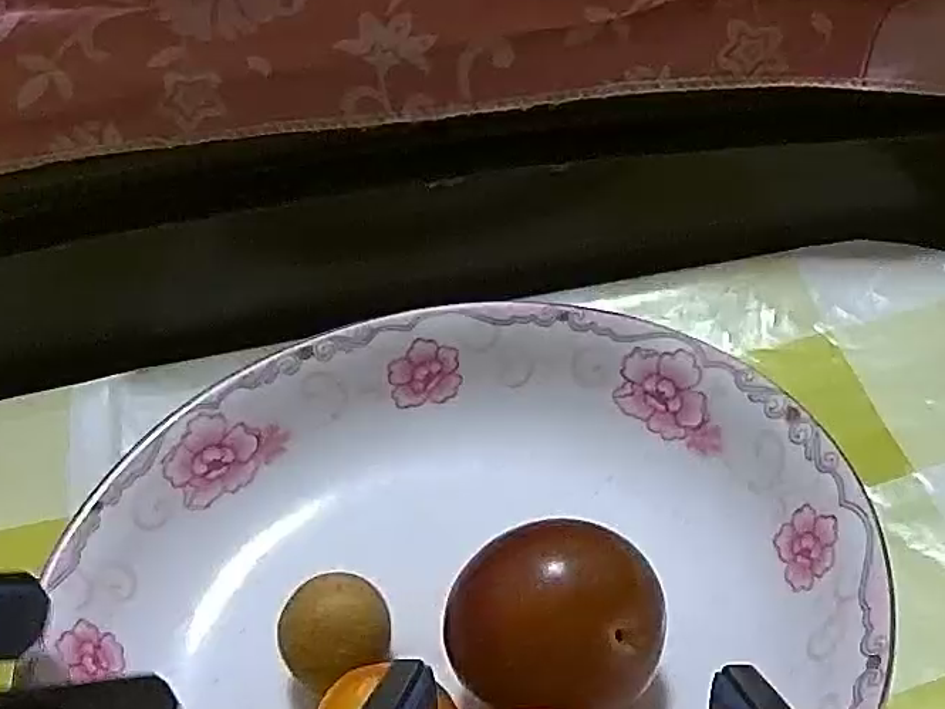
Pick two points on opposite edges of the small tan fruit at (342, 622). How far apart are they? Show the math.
Real span ≈ 2.5 cm
Edge pixels: (281, 658), (384, 599)
Span in the image = sqrt((384 - 281)^2 + (658 - 599)^2) = 119 px
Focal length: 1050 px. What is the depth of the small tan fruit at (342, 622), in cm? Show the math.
Depth = focal length * real span / span in the image = 1050 * 2.5 / 119 = 22.1 cm
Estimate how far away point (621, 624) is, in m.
0.193
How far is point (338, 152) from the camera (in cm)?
29.9
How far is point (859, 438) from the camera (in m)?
0.268
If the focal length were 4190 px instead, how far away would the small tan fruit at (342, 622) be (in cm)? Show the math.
Depth = focal length * real span / span in the image = 4190 * 2.5 / 119 = 88.0 cm
